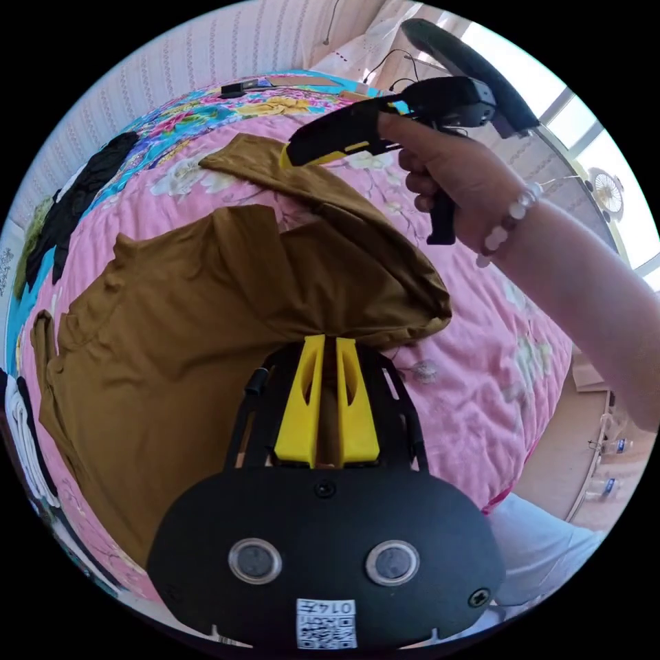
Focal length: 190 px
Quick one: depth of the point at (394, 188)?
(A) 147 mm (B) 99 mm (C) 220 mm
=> C
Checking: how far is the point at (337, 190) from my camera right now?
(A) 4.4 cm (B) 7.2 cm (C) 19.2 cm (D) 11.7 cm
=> C
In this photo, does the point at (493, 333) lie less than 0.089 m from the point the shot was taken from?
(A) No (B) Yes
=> A
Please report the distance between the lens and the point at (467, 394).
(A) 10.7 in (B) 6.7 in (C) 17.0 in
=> B
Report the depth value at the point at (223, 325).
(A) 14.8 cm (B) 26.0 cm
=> A
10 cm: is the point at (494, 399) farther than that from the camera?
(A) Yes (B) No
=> A
